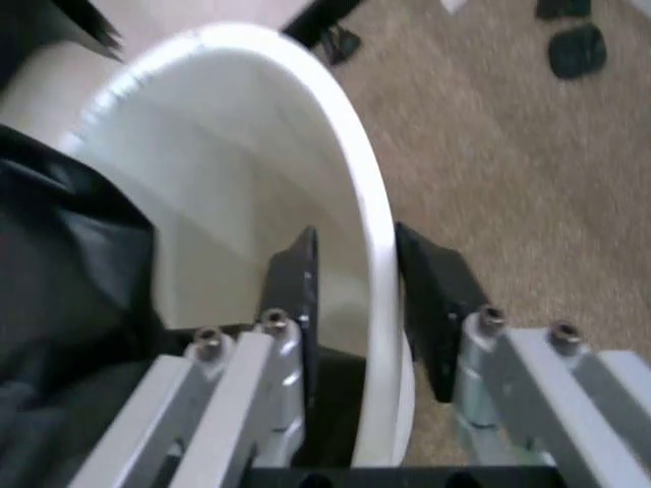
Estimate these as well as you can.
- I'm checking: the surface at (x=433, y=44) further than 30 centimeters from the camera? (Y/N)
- Y
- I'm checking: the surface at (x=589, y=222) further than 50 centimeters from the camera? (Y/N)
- N
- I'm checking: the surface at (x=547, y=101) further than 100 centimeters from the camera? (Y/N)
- N
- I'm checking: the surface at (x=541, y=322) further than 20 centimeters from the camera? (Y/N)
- Y
